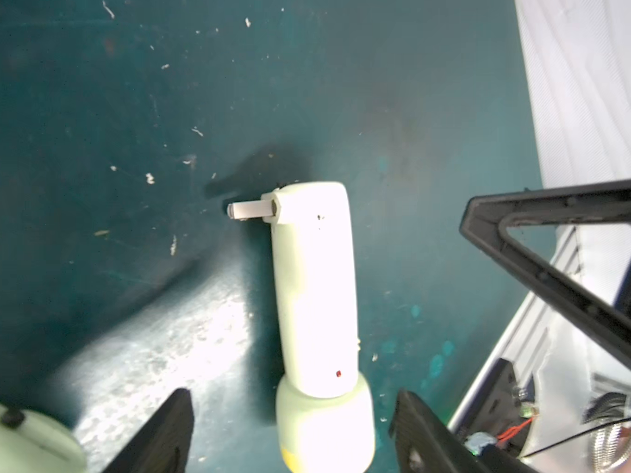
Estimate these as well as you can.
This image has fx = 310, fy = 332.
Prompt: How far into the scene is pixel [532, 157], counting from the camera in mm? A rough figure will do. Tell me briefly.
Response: The camera is 324 mm from pixel [532, 157].

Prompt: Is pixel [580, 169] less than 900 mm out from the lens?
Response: Yes.

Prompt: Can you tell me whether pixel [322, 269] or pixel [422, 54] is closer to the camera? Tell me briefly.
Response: That would be pixel [322, 269].

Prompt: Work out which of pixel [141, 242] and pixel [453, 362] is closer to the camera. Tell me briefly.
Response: The nearer one is pixel [141, 242].

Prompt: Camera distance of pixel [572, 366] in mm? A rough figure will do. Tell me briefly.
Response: That's 453 mm.

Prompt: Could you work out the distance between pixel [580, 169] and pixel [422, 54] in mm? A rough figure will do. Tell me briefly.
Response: That's roughly 287 mm.

